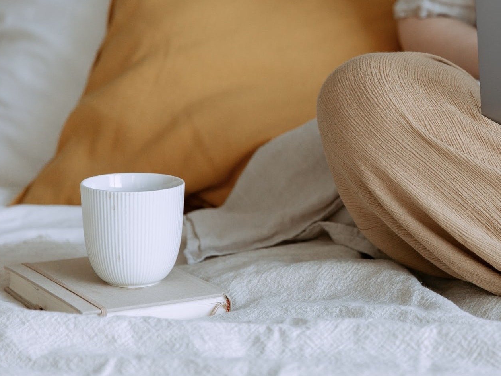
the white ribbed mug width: 9.1 cm.
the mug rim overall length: 8.7 cm.
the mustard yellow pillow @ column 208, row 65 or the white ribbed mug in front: The white ribbed mug.
